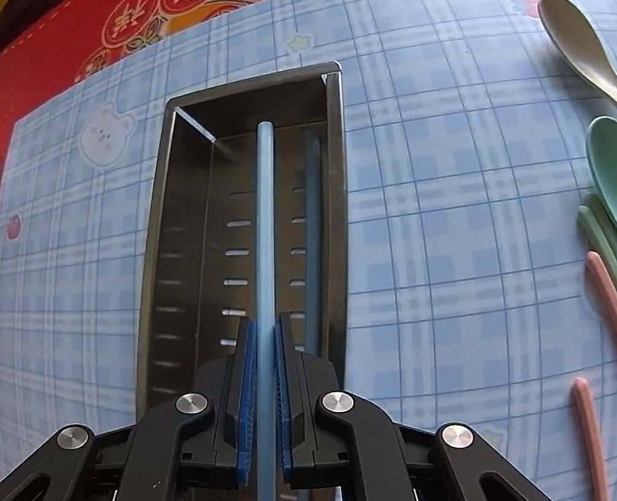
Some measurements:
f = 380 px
Guess how far the surface at <125, 296> is from the lens.
=> 21.6cm
Looking at this photo, what's the depth of the surface at <46, 129>?
=> 28.8cm
Estimate the distance between the camera and the surface at <80, 297>.
=> 22.9cm
